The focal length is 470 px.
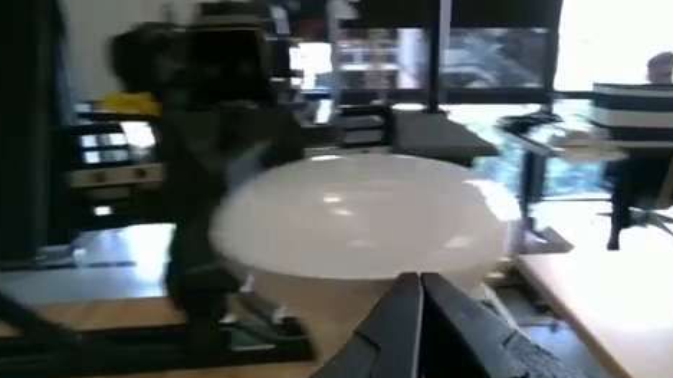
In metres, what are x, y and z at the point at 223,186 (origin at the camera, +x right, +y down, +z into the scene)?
(-0.051, -0.001, 0.218)

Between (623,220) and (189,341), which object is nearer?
(189,341)

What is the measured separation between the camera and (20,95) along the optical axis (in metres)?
2.526

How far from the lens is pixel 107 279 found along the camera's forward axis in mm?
2512

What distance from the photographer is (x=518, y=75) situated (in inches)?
123.32

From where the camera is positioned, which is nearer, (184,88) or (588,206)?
(184,88)

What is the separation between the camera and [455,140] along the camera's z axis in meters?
0.890

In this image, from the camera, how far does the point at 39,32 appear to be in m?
2.503

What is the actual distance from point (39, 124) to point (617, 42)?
3556 mm

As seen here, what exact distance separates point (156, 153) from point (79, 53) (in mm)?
2796

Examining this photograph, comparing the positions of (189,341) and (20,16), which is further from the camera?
(20,16)

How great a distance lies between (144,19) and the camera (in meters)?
2.579

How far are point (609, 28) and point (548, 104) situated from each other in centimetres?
63.6

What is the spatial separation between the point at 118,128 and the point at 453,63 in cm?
312.3

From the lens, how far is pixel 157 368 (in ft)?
1.833

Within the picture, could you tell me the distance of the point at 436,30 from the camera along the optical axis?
1.215 meters

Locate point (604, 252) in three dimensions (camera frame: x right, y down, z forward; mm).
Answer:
(524, 123, 859)
